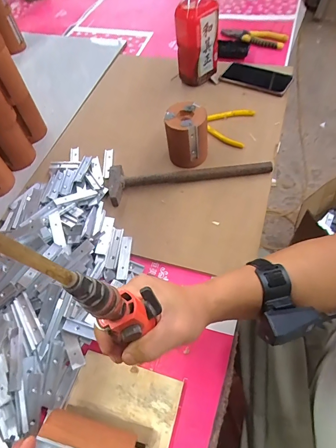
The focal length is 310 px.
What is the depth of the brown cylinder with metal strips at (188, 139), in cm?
60.6
